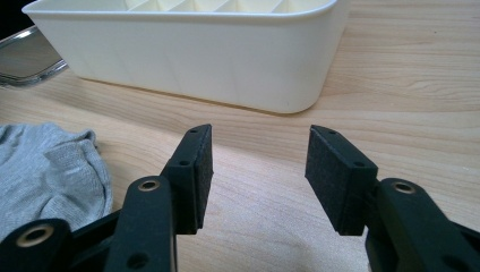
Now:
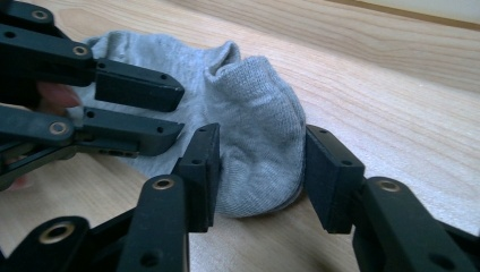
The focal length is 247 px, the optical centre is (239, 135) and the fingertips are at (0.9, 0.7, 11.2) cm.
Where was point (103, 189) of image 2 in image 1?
out of view
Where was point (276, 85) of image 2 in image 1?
[86, 160]
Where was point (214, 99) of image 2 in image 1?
[46, 167]
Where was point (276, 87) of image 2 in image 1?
[85, 162]
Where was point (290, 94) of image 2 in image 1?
[97, 165]
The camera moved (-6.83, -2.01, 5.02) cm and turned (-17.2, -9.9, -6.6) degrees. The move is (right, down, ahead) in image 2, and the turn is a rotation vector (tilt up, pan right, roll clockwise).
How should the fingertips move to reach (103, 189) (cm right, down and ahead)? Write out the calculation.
In image 1: out of view, so can't triangulate
Depth by eye ~ 12.7 cm
Right of the camera = (x - centre x) * depth / focal length = (103 - 239) * 12.7 / 247 = -7.0 cm
Down from the camera = (y - centre y) * depth / focal length = (189 - 135) * 12.7 / 247 = 2.8 cm
From the fingertips = (right, down, depth) - fingertips = (-7.0, 2.8, 12.7) - (0.9, 0.7, 11.2) = (-7.9, 2.1, 1.5) cm
If I closed now, would that point be between the fingertips? no
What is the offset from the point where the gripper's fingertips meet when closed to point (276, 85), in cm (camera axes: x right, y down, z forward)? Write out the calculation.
In image 1: (86, 160)
Lens distortion: small
Corrected for the turn = (86, 160) rotated by (17.2, 9.9, 6.6) degrees = (140, 72)
Shift in x = 140 - 276 = -136 px
Pixels from centre = 140 - 239 = -99 px
Depth = (focal length * move right - pixels from centre * move ahead) / shift = (247 * (-6.83) - (-99) * 5.02) / (-136) = (-1687.01 - (-496.98)) / (-136) = -1190.03 / (-136) = 8.8 cm
Right of the camera = (x - centre x) * depth / focal length = (276 - 239) * 8.8 / 247 = 1.3 cm
Down from the camera = (y - centre y) * depth / focal length = (85 - 135) * 8.8 / 247 = -1.8 cm
From the fingertips = (right, down, depth) - fingertips = (1.3, -1.8, 8.8) - (0.9, 0.7, 11.2) = (0.4, -2.5, -2.4) cm
If I closed now, would that point be between the fingertips? no
